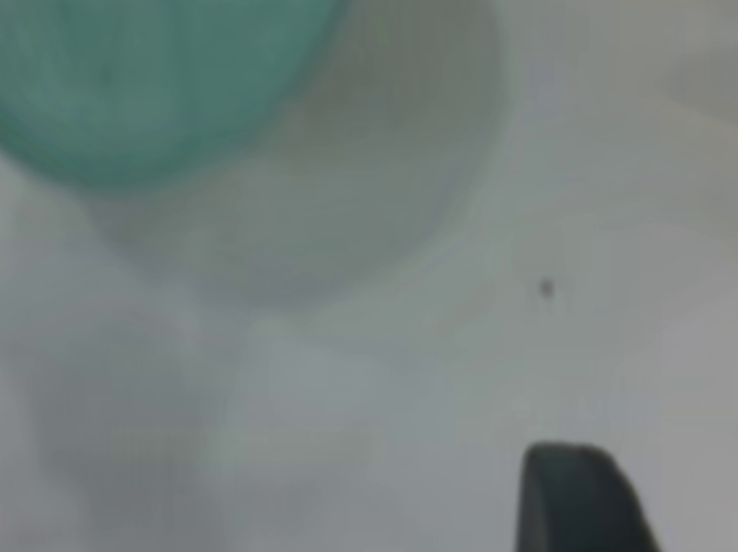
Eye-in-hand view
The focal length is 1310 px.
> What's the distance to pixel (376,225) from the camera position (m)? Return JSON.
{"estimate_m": 0.517}
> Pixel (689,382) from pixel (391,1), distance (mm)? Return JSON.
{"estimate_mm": 209}
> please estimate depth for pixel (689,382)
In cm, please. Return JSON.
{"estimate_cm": 45.6}
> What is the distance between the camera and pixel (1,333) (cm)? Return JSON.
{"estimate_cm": 54.9}
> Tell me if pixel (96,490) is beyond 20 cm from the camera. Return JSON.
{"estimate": true}
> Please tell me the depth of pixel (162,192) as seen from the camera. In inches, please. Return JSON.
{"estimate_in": 21.8}
